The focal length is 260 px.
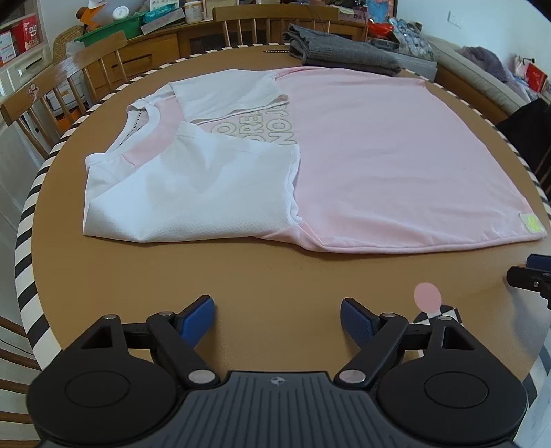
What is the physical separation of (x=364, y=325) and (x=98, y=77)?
116.8cm

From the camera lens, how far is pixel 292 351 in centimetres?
14.7

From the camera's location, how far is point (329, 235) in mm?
195

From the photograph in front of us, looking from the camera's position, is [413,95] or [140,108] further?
[413,95]

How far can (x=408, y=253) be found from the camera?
0.619 feet

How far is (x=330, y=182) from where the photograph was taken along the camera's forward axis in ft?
0.749

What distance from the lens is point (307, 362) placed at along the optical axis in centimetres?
14.3

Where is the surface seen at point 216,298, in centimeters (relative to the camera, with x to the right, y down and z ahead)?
(-4.1, 3.9, 16.5)

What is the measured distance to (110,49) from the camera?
1.570 feet

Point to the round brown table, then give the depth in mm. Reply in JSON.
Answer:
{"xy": [276, 276], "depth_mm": 176}

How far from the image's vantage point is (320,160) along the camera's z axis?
0.810 ft

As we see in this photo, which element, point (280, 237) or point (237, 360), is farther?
point (280, 237)

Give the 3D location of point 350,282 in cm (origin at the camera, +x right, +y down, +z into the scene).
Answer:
(5.0, 2.9, 17.4)

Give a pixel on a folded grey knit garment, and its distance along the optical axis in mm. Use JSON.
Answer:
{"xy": [341, 52], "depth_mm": 414}

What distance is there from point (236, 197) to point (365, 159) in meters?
0.144

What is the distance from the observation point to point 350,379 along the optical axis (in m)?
0.059

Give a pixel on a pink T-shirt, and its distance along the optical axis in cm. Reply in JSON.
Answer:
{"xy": [396, 162], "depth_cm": 25.2}

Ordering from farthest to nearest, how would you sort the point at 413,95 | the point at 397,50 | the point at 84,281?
the point at 397,50
the point at 413,95
the point at 84,281

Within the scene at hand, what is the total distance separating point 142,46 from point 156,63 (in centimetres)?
10.1

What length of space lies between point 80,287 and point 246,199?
0.158m
